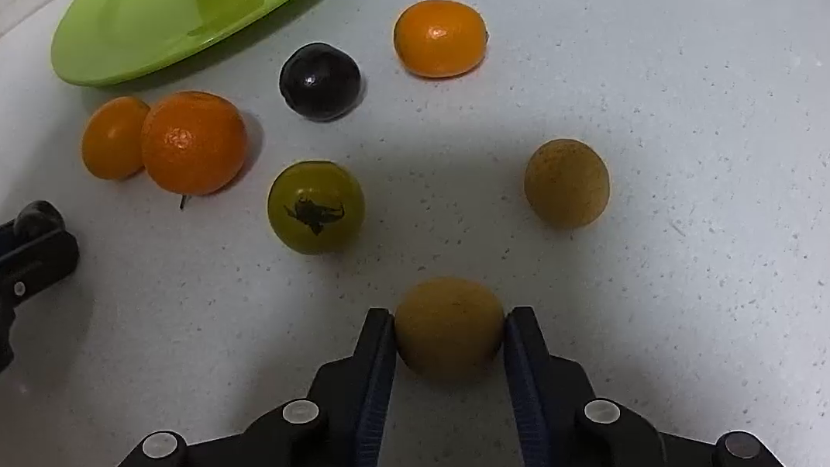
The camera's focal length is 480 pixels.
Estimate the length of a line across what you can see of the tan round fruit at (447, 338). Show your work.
True size ~ 2.6 cm
Opposite edges: (443, 384), (453, 277)
Size in the image = sqrt((453 - 443)**2 + (384 - 277)**2) = 107 px
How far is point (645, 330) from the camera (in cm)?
12.5
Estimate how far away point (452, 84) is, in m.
0.18
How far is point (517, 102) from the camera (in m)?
0.17
